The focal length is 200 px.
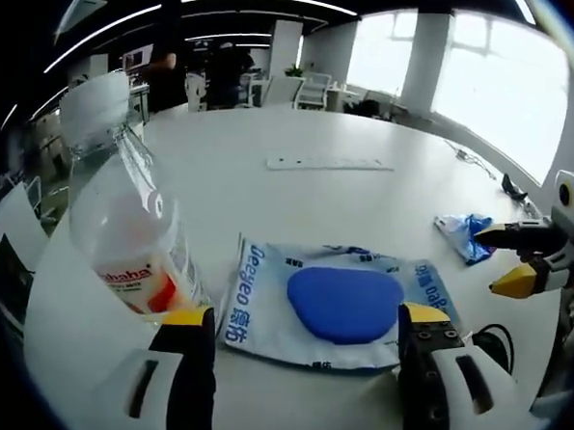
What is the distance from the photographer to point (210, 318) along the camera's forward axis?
9.6 centimetres

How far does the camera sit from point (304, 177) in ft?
1.117

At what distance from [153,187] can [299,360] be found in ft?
0.466

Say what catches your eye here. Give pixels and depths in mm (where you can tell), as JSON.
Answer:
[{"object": "clear water bottle", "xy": [118, 216]}, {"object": "long white strip", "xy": [329, 162], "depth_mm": 402}, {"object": "white table", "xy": [290, 205], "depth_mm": 277}]

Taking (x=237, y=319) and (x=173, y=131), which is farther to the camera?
(x=173, y=131)

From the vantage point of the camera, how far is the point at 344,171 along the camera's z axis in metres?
0.377

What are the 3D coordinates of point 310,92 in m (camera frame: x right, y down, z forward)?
(0.325, -1.888, 2.707)

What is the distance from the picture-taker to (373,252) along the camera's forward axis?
222mm

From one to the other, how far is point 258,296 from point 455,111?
281.5cm

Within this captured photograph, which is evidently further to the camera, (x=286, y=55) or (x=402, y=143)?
(x=286, y=55)

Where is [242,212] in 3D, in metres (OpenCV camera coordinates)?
(-0.057, -0.003, 0.259)

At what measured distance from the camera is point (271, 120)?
637 mm

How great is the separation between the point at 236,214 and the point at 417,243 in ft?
0.811

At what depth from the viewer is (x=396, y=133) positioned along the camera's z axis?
29.80 inches

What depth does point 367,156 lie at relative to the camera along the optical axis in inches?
18.10

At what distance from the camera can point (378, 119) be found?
218.5 cm

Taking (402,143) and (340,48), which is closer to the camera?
(402,143)

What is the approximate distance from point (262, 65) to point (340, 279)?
5715mm
